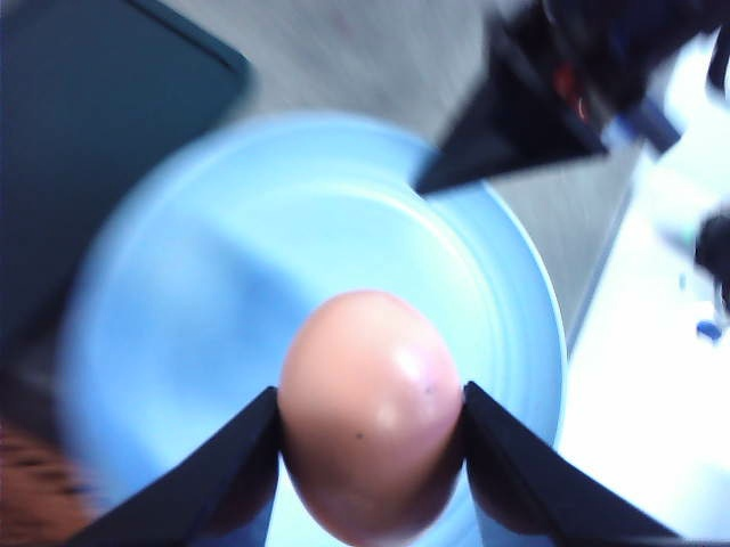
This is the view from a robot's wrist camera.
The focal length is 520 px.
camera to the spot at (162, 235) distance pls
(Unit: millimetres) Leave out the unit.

208

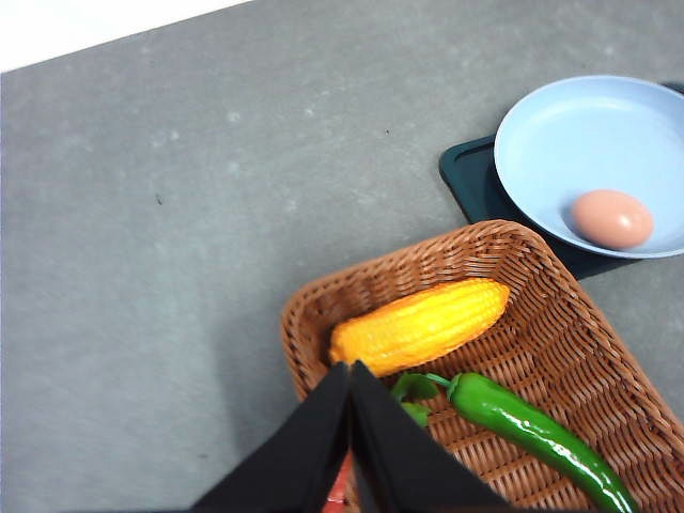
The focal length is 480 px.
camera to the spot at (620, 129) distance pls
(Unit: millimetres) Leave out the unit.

476

